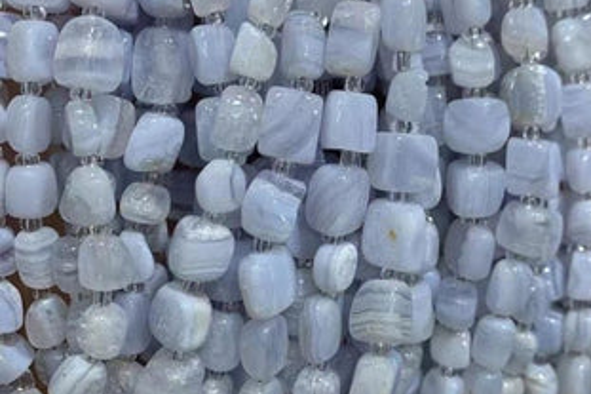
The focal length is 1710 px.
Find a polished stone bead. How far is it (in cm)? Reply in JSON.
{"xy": [352, 39], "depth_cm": 24.7}
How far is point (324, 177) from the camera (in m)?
0.249
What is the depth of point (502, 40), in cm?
26.2
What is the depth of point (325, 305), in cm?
25.1
